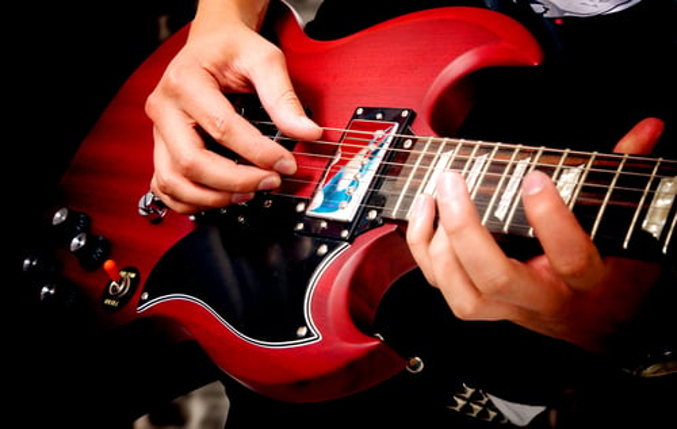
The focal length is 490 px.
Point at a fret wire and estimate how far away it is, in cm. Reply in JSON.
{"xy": [641, 205], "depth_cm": 26.8}
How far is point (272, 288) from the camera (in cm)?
37.6
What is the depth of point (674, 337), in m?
0.30
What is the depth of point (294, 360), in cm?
35.6
